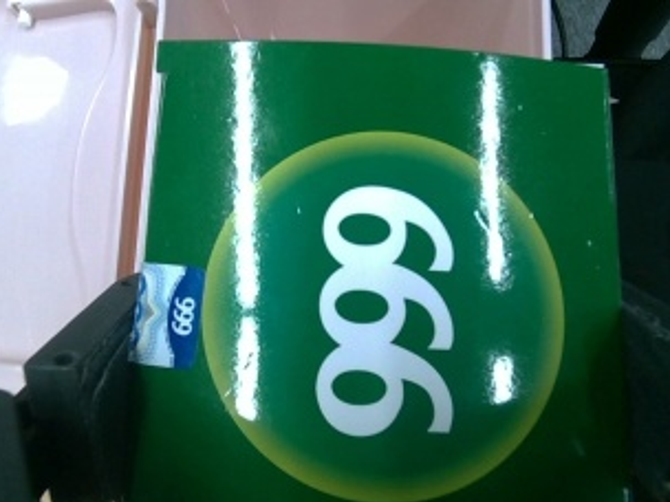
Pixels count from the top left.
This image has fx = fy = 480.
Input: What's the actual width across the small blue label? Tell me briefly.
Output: From the image, the width of the small blue label is estimated at 0.4 in.
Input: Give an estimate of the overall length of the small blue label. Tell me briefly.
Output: At full length, the small blue label measures close to 0.6 in.
